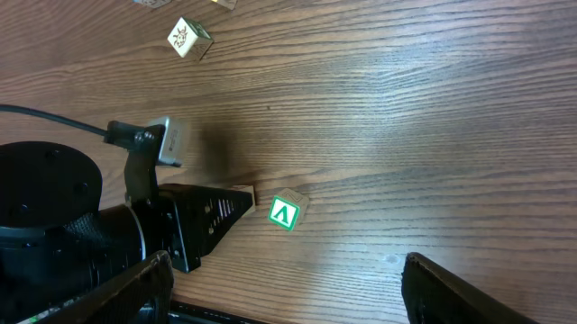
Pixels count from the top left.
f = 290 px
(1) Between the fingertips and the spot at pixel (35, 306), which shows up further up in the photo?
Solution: The fingertips.
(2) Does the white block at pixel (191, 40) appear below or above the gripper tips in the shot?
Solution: Above.
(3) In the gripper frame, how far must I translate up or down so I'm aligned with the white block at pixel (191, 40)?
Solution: 5.9 cm up.
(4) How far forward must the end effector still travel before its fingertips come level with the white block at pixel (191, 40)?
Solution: 25.9 cm.
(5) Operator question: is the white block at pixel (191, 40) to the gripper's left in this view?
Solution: Yes.
